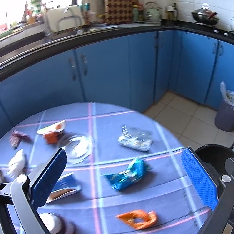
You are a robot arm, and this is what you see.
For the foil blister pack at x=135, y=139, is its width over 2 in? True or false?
True

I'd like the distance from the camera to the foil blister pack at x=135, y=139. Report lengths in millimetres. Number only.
323

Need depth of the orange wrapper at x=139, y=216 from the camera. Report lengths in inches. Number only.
7.1

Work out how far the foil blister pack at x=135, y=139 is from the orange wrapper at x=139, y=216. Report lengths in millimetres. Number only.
178

